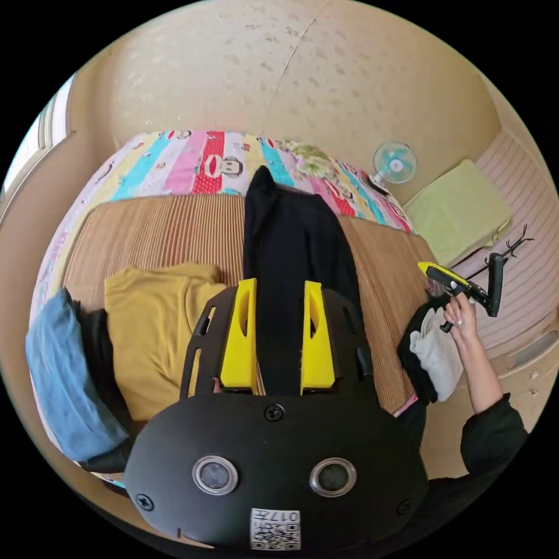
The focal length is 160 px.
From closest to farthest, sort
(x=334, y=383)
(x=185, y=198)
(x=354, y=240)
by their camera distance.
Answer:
(x=334, y=383) → (x=185, y=198) → (x=354, y=240)

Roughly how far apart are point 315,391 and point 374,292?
0.524 metres

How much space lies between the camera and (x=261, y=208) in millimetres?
447

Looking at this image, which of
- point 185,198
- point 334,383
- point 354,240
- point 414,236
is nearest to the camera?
point 334,383

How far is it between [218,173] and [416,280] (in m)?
0.967

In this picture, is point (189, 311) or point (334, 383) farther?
point (189, 311)

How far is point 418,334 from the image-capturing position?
35.7cm

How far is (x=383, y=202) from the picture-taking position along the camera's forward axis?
92.7cm

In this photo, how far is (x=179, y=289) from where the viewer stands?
0.848ft

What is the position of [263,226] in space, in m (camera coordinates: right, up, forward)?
(-0.053, 0.156, 0.425)

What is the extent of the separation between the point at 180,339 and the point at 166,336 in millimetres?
27

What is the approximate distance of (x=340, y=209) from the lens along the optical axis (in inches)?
26.06

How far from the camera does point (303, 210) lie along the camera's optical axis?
20.17 inches

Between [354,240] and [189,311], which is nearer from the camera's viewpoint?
[189,311]

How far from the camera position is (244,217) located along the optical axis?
43.2cm

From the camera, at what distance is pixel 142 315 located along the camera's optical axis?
0.220 m

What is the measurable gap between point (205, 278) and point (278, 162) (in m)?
0.735

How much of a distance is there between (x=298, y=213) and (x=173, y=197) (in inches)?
15.75

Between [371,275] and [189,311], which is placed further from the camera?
[371,275]

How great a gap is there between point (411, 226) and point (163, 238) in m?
1.403

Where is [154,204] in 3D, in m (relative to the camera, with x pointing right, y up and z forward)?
(-0.377, 0.234, 0.357)

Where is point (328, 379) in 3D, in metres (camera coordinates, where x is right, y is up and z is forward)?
(0.020, -0.041, 0.062)

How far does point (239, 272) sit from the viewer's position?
347 millimetres
